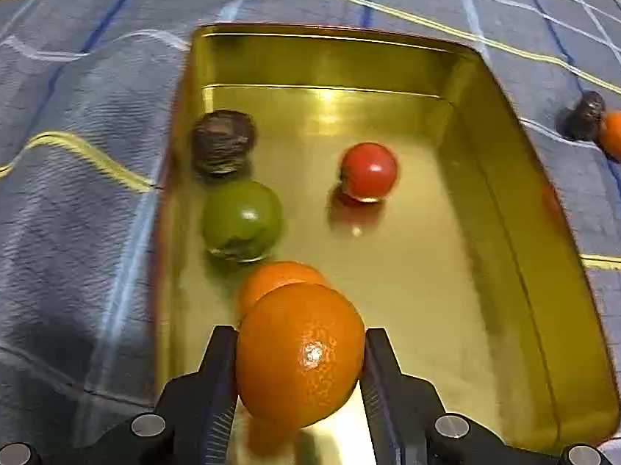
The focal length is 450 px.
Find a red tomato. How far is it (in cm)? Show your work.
Location: (367, 164)
Opposite edges: (368, 142), (368, 201)
Span in pixels = 201 - 142 = 59 px
Actual span: about 2.9 cm
Depth = focal length * actual span / span in pixels = 450 * 2.9 / 59 = 22.1 cm
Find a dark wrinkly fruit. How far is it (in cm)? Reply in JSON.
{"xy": [223, 134], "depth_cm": 22.2}
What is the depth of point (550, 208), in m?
0.194
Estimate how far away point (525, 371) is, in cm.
19.3
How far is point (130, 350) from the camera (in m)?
0.179
